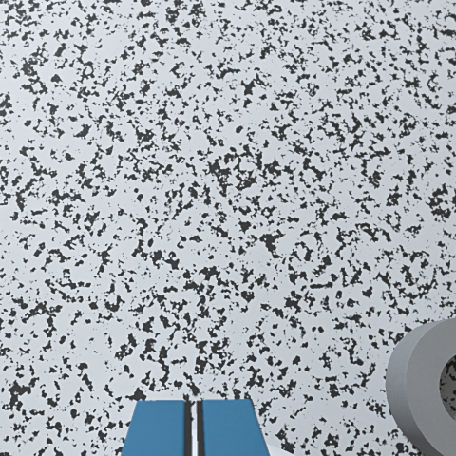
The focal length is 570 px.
Taken left-right from the claw, the roll of tape at (422, 386) is located 9.3cm to the right.
